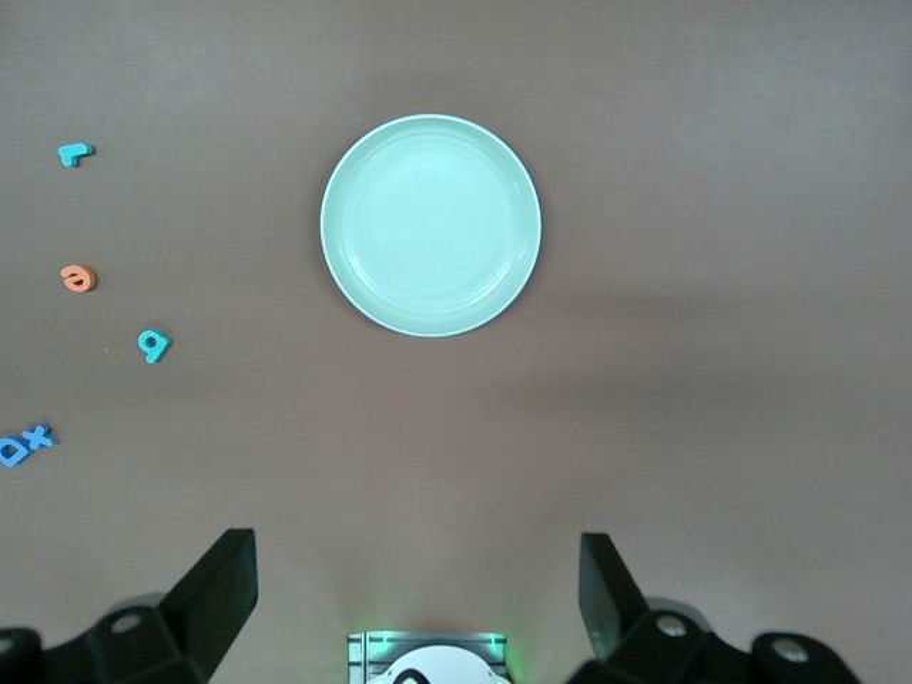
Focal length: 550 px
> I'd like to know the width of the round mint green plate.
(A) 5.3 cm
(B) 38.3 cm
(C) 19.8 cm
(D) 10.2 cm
C
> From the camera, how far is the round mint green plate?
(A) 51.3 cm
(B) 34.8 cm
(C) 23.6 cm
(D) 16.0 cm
A
